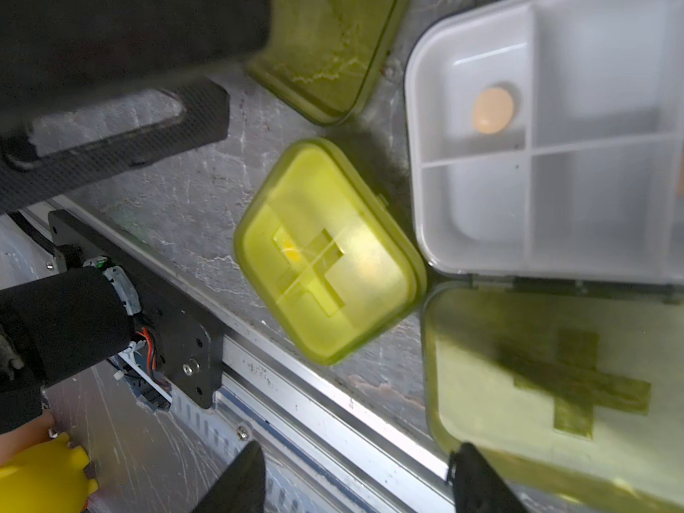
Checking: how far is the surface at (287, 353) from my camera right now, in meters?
0.185 meters

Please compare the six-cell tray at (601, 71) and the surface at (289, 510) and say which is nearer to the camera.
the six-cell tray at (601, 71)

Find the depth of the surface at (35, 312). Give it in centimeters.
20.8 centimeters

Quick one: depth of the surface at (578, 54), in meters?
0.081 meters

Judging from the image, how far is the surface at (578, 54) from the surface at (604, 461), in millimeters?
117 millimeters

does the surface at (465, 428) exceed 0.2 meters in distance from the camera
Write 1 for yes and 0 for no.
0

